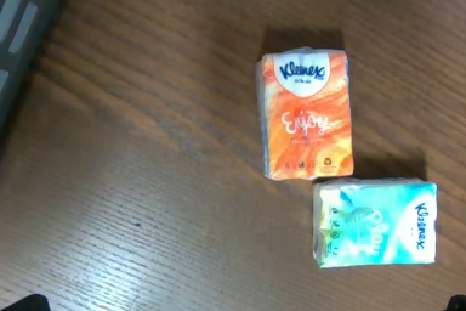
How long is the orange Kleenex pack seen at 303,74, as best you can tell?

0.076 m

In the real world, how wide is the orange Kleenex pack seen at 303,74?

0.053 m

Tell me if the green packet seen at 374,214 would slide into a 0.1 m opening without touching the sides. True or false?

true

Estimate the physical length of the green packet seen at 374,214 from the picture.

0.074 m

